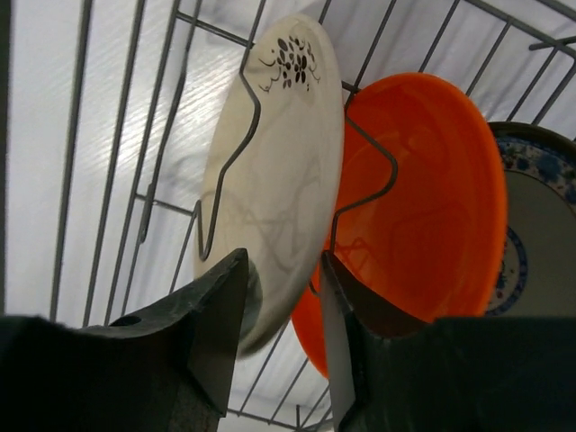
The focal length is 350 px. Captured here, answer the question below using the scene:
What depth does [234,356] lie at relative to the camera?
0.390 ft

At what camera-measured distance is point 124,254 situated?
0.272m

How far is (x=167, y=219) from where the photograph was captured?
25.8 cm

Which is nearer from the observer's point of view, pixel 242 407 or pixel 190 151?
pixel 190 151

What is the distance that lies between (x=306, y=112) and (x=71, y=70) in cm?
16.7

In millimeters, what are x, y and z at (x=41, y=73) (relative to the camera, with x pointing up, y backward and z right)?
(86, -214, -156)

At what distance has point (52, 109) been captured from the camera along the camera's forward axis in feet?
0.732

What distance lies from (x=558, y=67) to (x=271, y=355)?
30.1 cm

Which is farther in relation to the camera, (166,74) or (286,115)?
(166,74)

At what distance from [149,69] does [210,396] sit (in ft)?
0.640

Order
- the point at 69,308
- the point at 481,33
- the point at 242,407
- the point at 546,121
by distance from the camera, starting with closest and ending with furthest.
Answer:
the point at 481,33, the point at 546,121, the point at 69,308, the point at 242,407

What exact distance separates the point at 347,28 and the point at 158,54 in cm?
11.2

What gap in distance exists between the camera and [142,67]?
8.34 inches

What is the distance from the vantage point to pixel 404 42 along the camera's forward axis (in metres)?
0.205

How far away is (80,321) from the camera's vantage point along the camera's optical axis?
30.4 cm

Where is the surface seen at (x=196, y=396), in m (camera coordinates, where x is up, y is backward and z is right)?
(-0.040, -0.077, -0.022)

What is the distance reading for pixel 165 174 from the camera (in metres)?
0.242

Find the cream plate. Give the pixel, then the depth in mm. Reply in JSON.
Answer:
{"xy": [280, 172], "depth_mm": 151}
